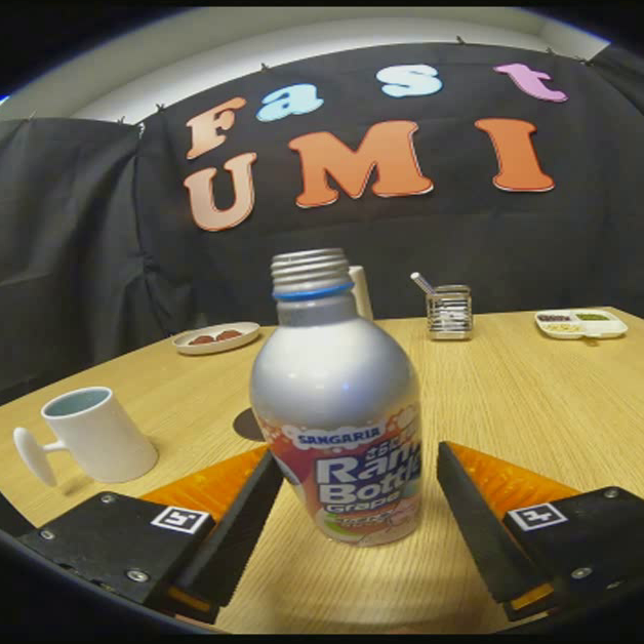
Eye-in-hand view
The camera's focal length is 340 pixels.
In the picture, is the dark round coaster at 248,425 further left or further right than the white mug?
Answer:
right
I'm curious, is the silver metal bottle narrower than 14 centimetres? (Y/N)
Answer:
Y
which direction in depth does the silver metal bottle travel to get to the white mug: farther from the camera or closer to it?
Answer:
farther
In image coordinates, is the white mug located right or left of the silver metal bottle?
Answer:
left
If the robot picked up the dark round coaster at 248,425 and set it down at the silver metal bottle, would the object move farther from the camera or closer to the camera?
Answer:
closer
